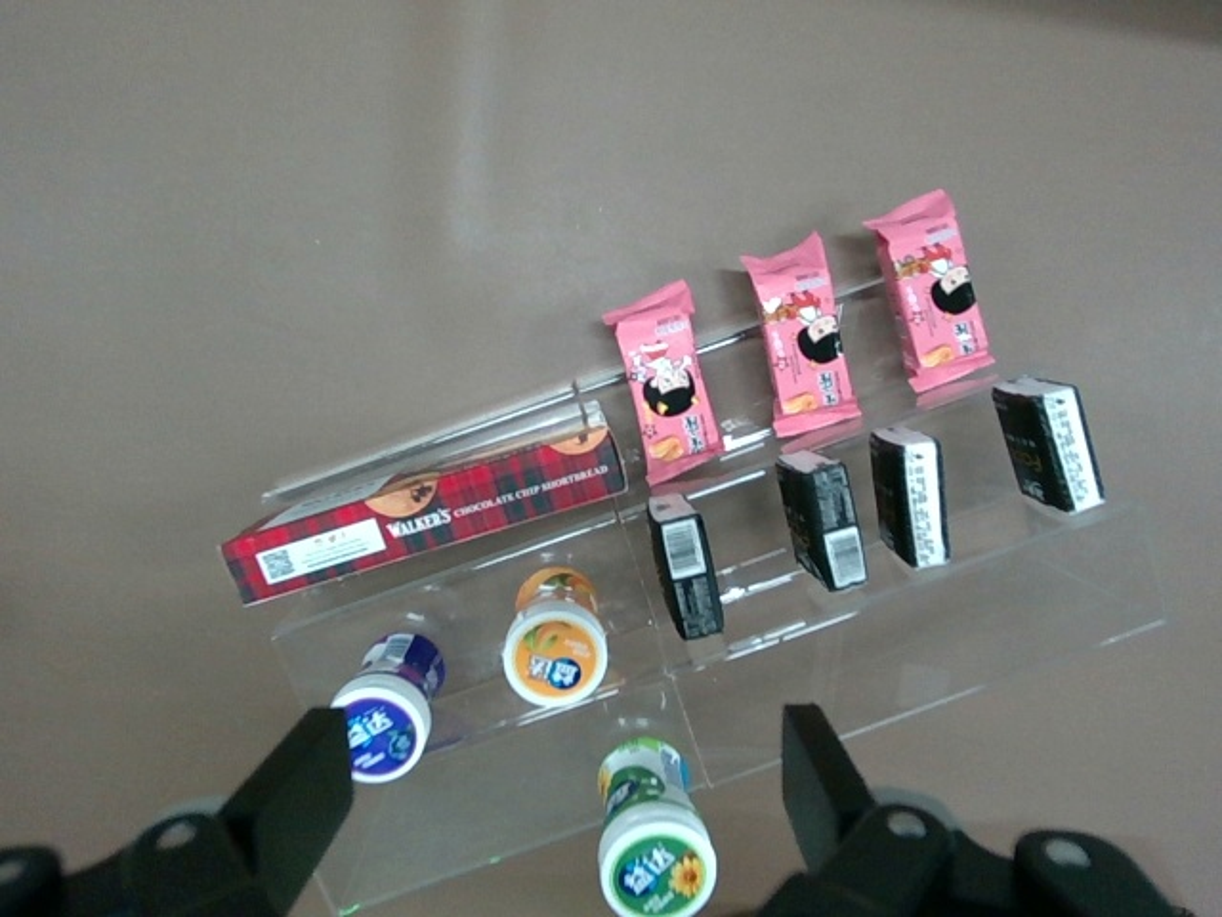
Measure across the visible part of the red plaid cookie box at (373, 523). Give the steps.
Physical span ≈ 23.8 cm
Opposite edges: (228, 567), (617, 450)
Span in pixels = sqrt((617 - 228)^2 + (567 - 450)^2) = 406 px
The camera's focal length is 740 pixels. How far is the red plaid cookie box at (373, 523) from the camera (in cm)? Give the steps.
Depth = focal length * physical span / span in pixels = 740 * 23.8 / 406 = 43.4 cm
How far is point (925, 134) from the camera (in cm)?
52.7
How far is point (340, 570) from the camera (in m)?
0.432
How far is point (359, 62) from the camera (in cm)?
49.8
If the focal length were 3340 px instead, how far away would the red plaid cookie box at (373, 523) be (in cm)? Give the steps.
Depth = focal length * physical span / span in pixels = 3340 * 23.8 / 406 = 195.8 cm
